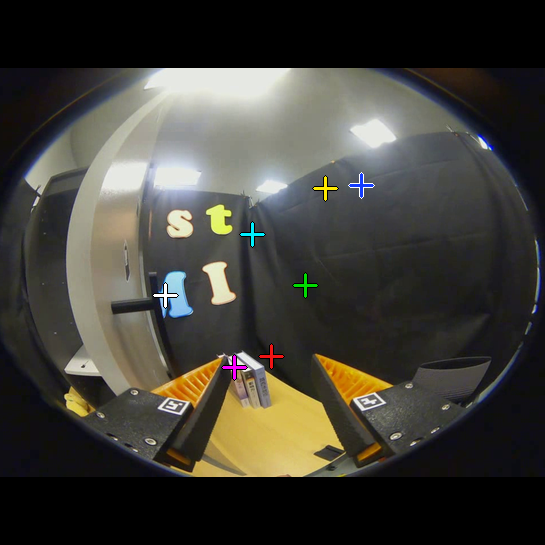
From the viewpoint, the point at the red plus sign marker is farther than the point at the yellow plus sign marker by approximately 40.7 cm.
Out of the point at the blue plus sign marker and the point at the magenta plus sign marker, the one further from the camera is the point at the blue plus sign marker.
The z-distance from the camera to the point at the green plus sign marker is 109.9 cm.
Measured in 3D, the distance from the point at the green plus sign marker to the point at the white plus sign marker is 95.4 cm.
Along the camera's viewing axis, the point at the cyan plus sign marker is 150.8 cm out.
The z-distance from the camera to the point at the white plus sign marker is 114.5 cm.
